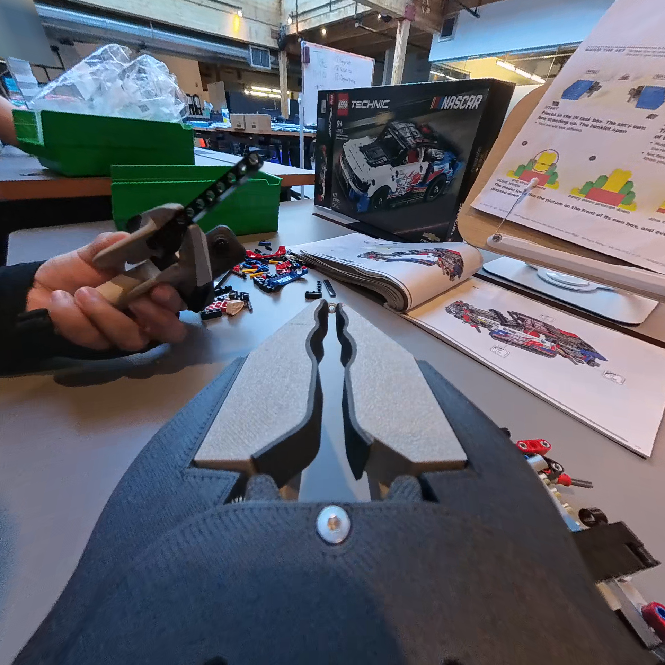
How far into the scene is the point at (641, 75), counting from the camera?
About 33.9 cm from the camera.
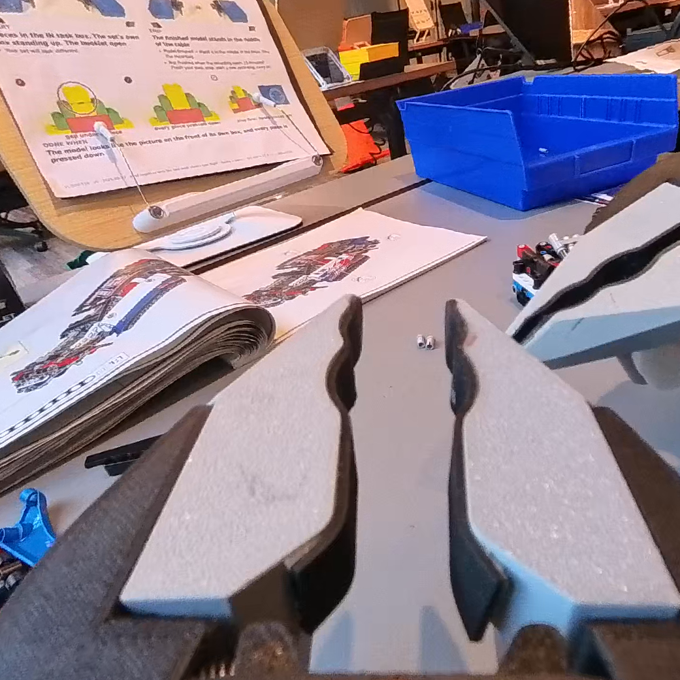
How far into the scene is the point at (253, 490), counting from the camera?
About 8.0 cm from the camera.
